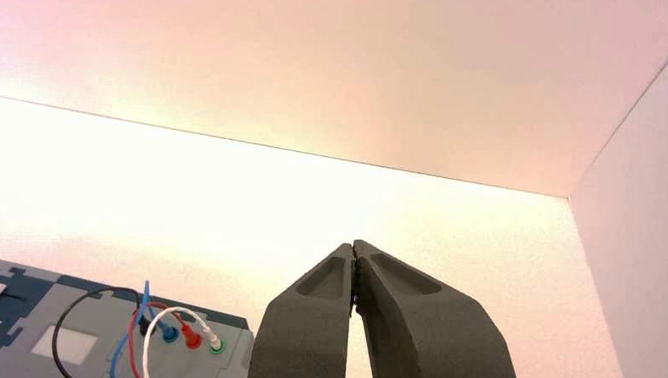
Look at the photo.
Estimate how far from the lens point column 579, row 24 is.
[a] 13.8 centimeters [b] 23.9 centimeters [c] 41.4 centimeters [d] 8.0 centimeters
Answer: [c] 41.4 centimeters
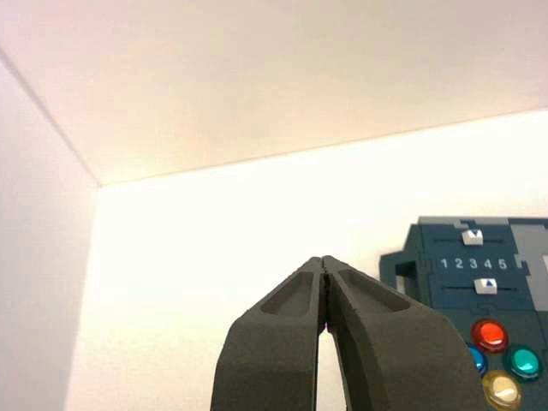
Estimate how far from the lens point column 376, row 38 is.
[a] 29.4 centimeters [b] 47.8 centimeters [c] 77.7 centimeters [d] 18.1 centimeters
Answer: [b] 47.8 centimeters
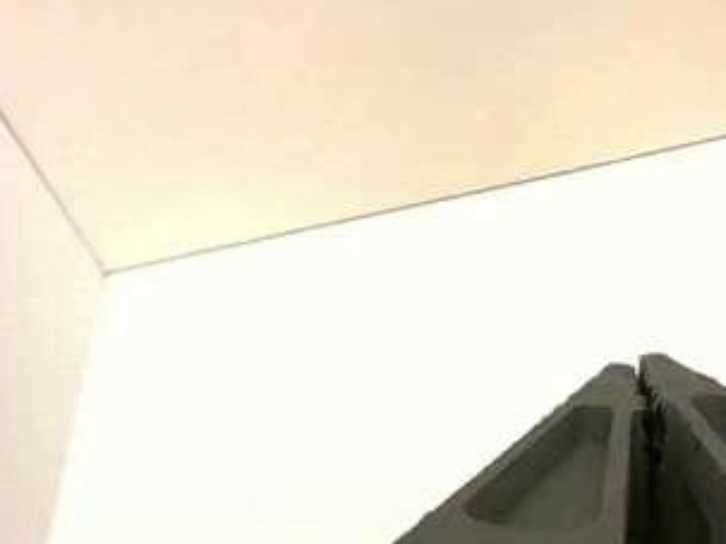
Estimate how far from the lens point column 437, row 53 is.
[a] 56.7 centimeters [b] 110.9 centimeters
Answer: [a] 56.7 centimeters
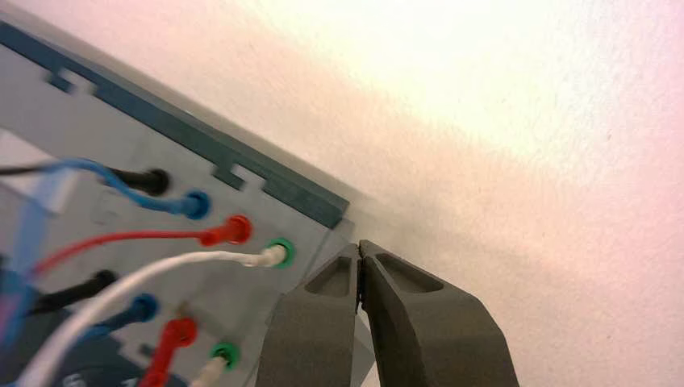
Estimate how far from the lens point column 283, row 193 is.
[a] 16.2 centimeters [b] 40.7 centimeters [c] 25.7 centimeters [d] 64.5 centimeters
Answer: [a] 16.2 centimeters
